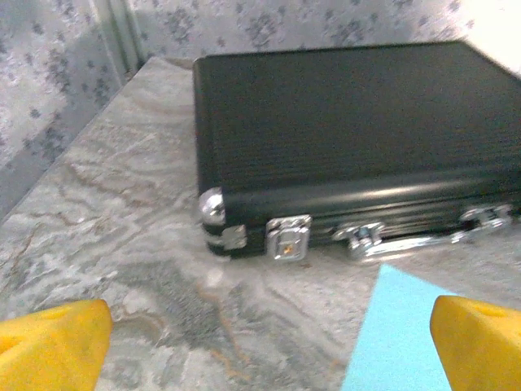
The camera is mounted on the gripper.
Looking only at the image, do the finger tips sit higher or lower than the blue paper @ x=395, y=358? Higher
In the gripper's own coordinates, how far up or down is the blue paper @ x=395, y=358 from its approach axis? 100 millimeters down
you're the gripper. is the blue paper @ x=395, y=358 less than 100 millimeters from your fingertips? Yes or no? No
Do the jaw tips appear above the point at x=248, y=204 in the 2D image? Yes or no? No
